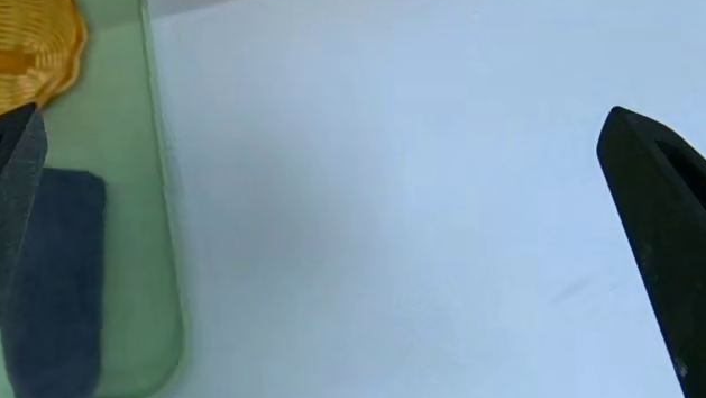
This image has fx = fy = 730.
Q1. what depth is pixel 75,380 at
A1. 0.352 metres.

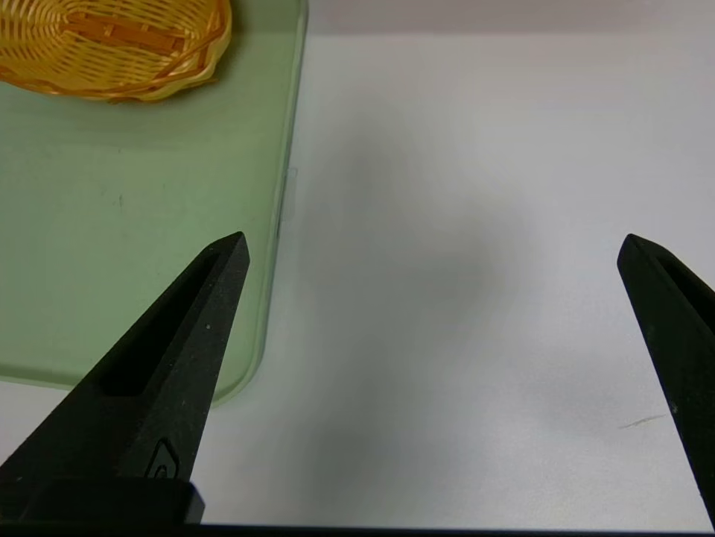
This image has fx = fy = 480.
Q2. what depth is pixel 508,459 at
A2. 0.237 metres.

